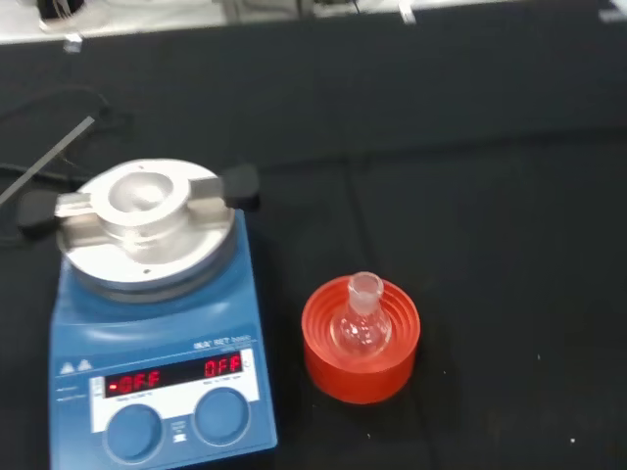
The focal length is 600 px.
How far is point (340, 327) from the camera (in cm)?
47.9
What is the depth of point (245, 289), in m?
0.49
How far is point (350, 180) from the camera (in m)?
0.67
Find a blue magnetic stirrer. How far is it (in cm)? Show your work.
Location: (156, 323)
Endpoints: (52, 321), (257, 306)
Size in the image = sqrt((257 - 52)^2 + (321 - 306)^2) = 206 px
Real size: about 15.8 cm
Depth = focal length * real size / size in the image = 600 * 15.8 / 206 = 46.0 cm
